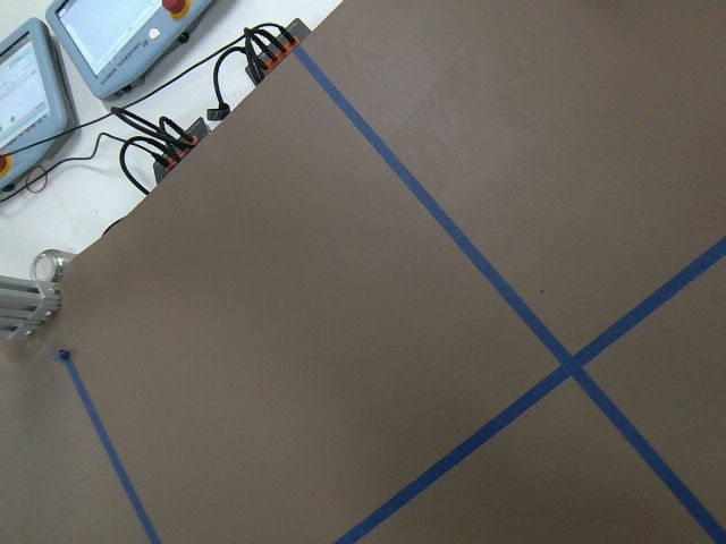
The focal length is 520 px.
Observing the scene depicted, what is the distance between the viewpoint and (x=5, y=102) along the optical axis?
2.590ft

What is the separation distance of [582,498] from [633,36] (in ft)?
1.189

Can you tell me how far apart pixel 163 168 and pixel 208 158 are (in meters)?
0.144

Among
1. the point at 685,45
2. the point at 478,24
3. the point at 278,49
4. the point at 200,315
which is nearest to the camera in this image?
the point at 685,45

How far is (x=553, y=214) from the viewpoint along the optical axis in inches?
16.58

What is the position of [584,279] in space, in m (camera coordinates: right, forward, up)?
(0.170, 0.405, -0.007)

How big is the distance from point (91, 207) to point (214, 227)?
1.019ft

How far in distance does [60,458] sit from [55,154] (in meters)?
0.456

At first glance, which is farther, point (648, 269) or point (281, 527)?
point (281, 527)

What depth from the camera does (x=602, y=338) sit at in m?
0.393

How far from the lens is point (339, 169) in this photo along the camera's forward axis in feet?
1.619

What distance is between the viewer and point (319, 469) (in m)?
0.450

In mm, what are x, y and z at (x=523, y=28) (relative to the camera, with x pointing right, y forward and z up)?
(138, 456, 210)

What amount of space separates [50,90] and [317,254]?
55.0 centimetres

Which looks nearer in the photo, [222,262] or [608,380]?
[608,380]

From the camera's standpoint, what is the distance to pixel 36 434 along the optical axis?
565mm

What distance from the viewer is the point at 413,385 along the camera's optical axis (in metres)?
0.436

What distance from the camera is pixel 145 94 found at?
73.2cm

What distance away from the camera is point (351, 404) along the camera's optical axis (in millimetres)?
451

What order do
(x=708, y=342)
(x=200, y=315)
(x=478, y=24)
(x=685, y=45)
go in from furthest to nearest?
(x=200, y=315)
(x=478, y=24)
(x=685, y=45)
(x=708, y=342)

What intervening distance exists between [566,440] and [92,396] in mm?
462

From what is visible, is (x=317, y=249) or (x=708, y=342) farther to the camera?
(x=317, y=249)

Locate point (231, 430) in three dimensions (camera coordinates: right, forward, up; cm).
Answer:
(-12.3, 48.6, -14.8)
